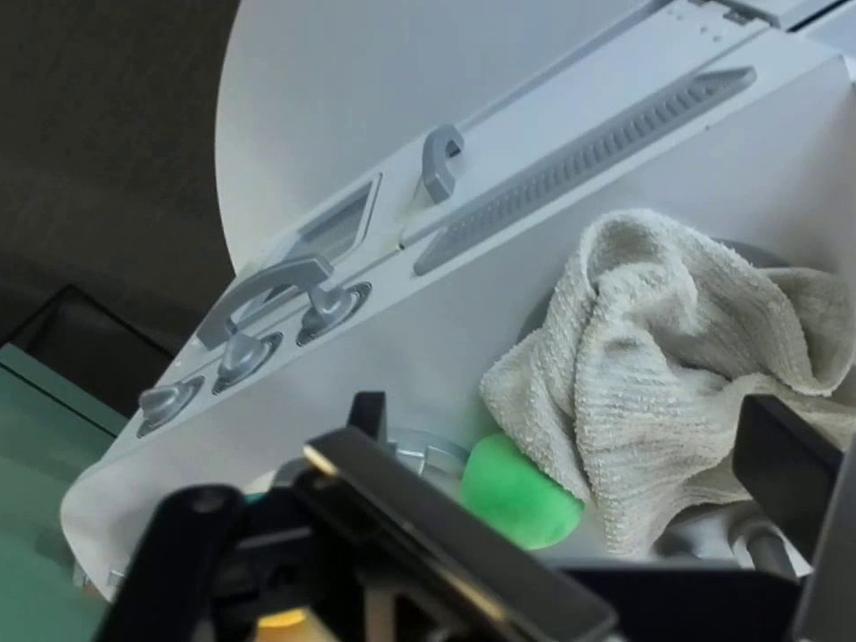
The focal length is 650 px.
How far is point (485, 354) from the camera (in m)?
0.337
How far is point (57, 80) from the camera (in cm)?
146.1
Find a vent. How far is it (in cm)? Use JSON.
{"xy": [685, 99], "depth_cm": 29.6}
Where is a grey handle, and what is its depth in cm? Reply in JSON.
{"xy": [300, 273], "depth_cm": 44.6}
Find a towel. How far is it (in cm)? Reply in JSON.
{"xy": [681, 331], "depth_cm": 28.4}
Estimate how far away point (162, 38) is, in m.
1.384
